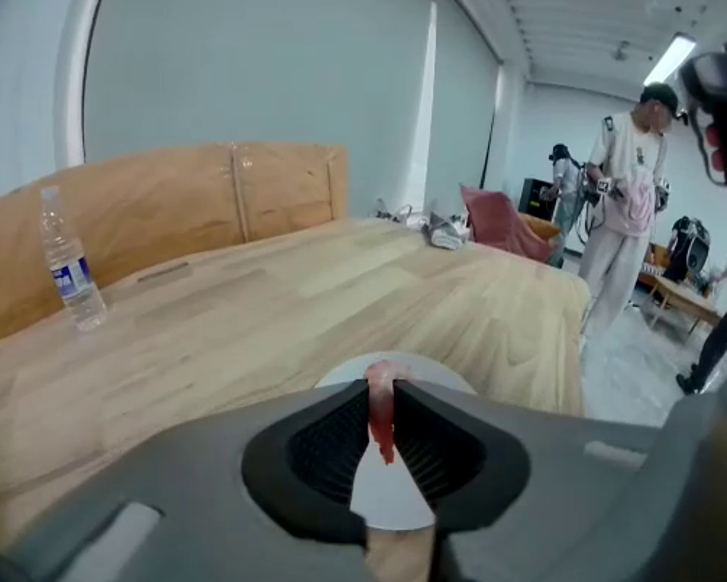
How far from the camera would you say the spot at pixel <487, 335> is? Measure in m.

0.26

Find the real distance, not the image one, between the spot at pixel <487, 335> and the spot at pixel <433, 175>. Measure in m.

1.82

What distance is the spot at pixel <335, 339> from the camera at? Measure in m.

0.26

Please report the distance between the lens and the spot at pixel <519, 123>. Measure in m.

2.25

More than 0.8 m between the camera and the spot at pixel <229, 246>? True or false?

false

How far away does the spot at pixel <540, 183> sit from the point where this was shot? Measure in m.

2.37

